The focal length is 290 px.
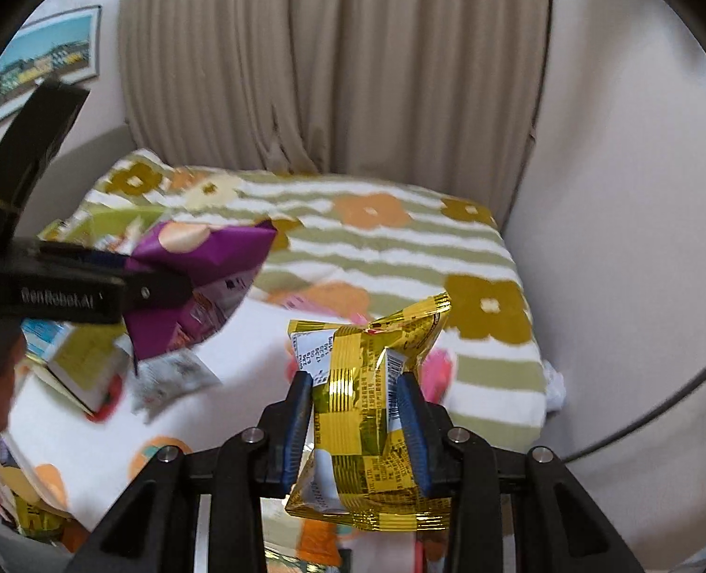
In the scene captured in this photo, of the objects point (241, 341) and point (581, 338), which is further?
point (581, 338)

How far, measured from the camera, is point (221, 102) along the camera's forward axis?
1.13m

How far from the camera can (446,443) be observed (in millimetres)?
73

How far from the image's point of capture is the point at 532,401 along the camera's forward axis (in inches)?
18.38

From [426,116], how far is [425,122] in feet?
0.09

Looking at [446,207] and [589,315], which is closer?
[589,315]

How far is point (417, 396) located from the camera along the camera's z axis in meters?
0.10

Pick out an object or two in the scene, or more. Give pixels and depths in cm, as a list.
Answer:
- gold snack packet [371, 410]: 10.9 cm

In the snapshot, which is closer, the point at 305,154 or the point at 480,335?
the point at 480,335

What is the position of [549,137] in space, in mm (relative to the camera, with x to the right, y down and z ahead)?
(735, -580, 788)

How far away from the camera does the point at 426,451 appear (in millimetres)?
72

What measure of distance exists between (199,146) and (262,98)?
1.645 feet

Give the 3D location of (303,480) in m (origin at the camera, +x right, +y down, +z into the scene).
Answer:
(-0.022, 0.085, 0.105)

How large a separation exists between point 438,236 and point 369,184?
396 mm

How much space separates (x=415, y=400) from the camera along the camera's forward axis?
0.10 meters

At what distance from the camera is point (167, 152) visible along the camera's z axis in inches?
50.62

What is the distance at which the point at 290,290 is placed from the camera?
2.271 feet

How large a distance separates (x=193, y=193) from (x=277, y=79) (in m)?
0.61
